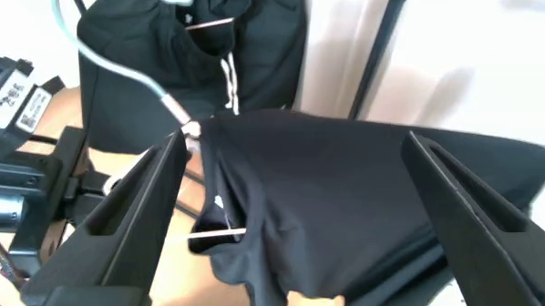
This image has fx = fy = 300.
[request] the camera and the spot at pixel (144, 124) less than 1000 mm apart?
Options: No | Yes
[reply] Yes
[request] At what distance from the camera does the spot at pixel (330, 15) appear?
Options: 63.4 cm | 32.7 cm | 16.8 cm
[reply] 63.4 cm
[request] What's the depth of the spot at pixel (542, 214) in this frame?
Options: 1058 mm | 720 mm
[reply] 720 mm
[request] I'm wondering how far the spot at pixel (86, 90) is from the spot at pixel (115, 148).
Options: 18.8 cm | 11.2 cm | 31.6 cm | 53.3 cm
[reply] 18.8 cm
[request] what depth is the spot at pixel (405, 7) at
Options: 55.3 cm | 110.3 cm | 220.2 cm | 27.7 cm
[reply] 55.3 cm
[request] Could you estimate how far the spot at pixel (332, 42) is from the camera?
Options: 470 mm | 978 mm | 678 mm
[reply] 678 mm
